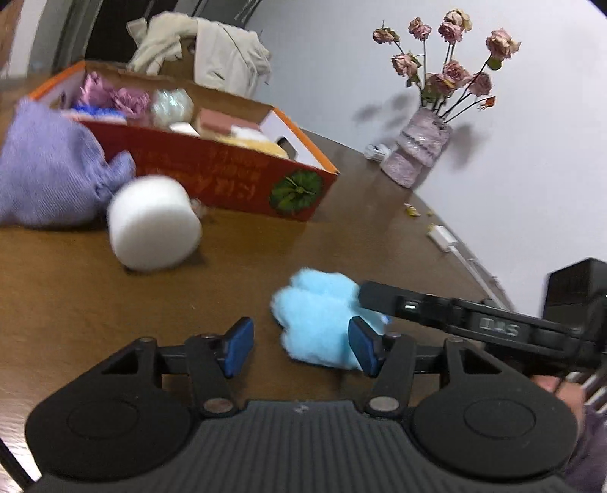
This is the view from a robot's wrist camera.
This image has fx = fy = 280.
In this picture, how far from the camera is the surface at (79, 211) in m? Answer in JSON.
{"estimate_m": 0.151}

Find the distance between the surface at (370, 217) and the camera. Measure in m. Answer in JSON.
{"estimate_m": 0.457}

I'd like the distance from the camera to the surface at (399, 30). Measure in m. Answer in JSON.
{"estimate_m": 0.844}

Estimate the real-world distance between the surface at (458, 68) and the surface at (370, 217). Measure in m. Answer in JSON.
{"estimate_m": 0.478}

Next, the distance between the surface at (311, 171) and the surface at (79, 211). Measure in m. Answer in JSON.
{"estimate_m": 0.213}

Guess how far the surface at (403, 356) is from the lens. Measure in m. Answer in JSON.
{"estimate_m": 0.089}

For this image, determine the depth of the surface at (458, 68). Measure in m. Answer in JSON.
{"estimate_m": 0.506}

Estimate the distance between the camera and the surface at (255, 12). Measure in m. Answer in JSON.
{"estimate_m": 2.013}

